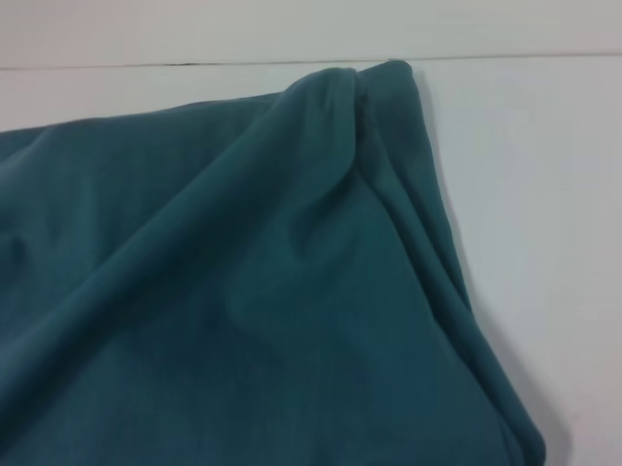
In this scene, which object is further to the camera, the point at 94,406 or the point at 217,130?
the point at 217,130

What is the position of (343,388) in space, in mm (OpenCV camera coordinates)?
(10, 57, 217)

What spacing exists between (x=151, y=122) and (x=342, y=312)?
0.133 metres

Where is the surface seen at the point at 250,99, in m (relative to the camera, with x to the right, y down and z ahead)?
(-0.033, -0.067, 0.293)

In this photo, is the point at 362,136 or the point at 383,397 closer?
the point at 383,397

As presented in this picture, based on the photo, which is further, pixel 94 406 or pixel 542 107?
pixel 542 107

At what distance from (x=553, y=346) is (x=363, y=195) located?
9.7 cm

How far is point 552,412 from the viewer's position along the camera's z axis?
0.206m

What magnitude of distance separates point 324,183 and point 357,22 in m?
0.116

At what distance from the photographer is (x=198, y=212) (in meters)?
0.242

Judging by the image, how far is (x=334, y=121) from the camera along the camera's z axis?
0.875 feet

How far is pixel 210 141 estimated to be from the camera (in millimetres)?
279

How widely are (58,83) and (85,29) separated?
1.75 inches

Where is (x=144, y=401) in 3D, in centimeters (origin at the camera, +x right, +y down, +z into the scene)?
(-6.4, 6.2, 22.0)

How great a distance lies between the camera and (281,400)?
0.716ft

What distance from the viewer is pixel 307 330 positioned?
0.755 ft

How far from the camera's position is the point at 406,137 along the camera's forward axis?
276mm

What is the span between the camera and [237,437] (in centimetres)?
21.3

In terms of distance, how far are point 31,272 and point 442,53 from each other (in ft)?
0.728

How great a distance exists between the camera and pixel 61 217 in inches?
10.45

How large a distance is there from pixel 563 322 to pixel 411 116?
117 mm
